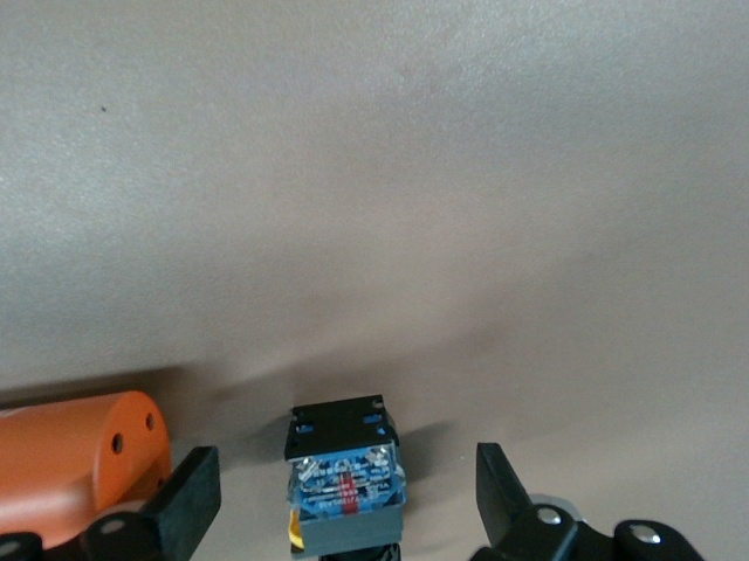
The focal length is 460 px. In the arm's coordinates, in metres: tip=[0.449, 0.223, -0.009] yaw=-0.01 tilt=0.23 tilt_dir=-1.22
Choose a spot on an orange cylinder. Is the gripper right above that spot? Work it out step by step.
Orange cylinder: at (70, 450)
Going straight down, the gripper lands at: (349, 456)
Gap right in the image ≈ -0.074 m
Gap up in the image ≈ 0.031 m
Image right, in the arm's axes = (cos(yaw), sin(yaw)) = (cos(-0.01), sin(-0.01)) = (1.000, -0.010)
Image up, in the arm's axes = (-sin(yaw), cos(yaw)) = (0.010, 1.000)
Move = gap right × image right + gap up × image up = -0.074 × (1.000, -0.010) + 0.031 × (0.010, 1.000) = (-0.074, 0.032) m
Target = tip + move = (0.449, 0.223) + (-0.074, 0.032) = (0.375, 0.255) m
Distance to move = √((-0.074)² + 0.032²) = 0.081 m
Lined up (within 0.02 m)? 0.081 ≥ 0.02, so no
